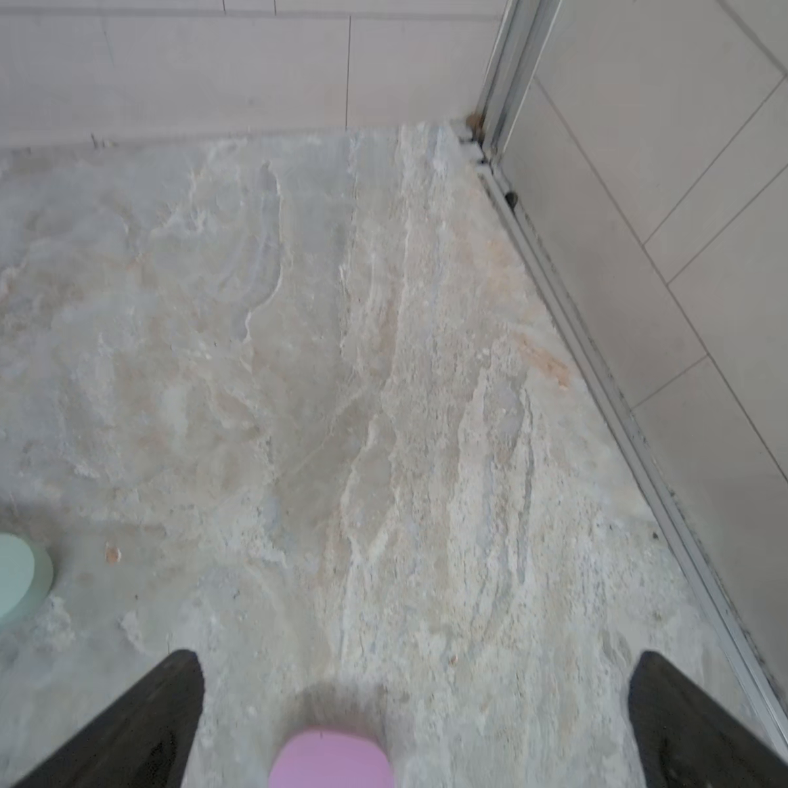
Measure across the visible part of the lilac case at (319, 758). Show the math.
Physical span ≈ 5.7 cm
Edges: (277, 758), (387, 758)
Span in the image = 387 - 277 = 110 px
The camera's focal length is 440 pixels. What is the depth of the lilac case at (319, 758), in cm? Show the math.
Distance from the camera = focal length * physical span / span in the image = 440 * 5.7 / 110 = 22.8 cm
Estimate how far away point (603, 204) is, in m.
0.351
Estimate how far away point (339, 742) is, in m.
0.235
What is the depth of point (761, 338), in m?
0.266
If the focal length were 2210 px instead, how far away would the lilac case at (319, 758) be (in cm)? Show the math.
Distance from the camera = focal length * physical span / span in the image = 2210 * 5.7 / 110 = 114.5 cm
